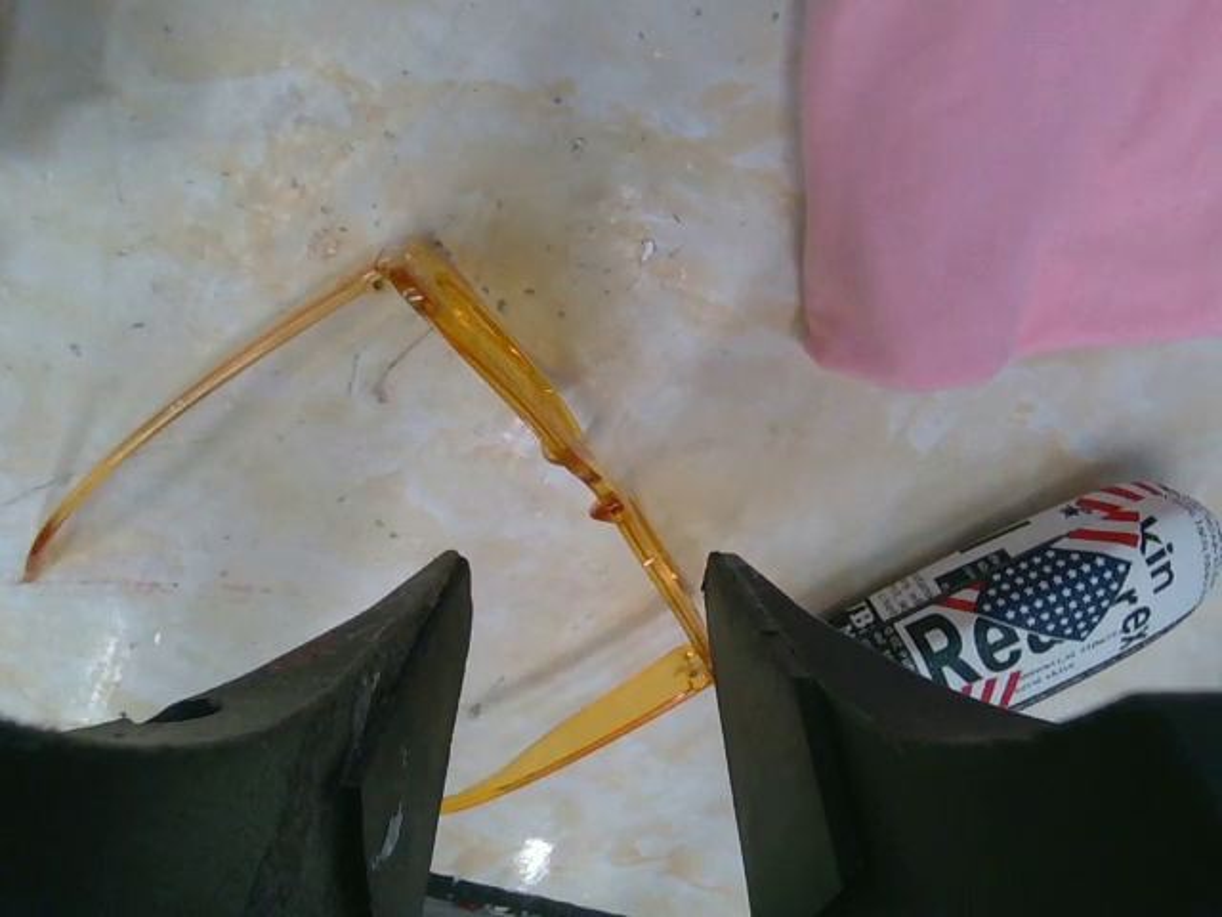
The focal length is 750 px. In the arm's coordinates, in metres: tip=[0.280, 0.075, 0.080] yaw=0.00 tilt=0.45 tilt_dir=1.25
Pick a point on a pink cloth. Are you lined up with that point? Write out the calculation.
Pink cloth: at (1016, 153)
Where the gripper would land: (562, 447)
Error right in the picture ≈ 0.100 m
Error up in the picture ≈ 0.074 m
Picture right, in the arm's axes = (cos(yaw), sin(yaw)) = (cos(0.00), sin(0.00)) = (1.000, 0.000)
Picture up, in the arm's axes = (-sin(yaw), cos(yaw)) = (0.000, 1.000)
Move = error right × picture right + error up × picture up = 0.100 × (1.000, 0.000) + 0.074 × (0.000, 1.000) = (0.100, 0.074) m
Target = tip + move = (0.280, 0.075) + (0.100, 0.074) = (0.380, 0.149) m
Length of the move = √(0.100² + 0.074²) = 0.124 m
Lined up (within 0.02 m)? 0.124 ≥ 0.02, so no
